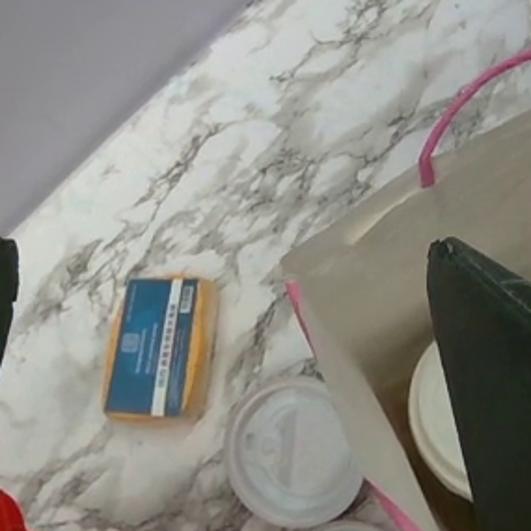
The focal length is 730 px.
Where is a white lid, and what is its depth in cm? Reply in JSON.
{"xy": [289, 461], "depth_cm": 47.8}
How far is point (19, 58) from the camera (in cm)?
57.7
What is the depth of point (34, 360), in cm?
60.2
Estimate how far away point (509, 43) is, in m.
0.59
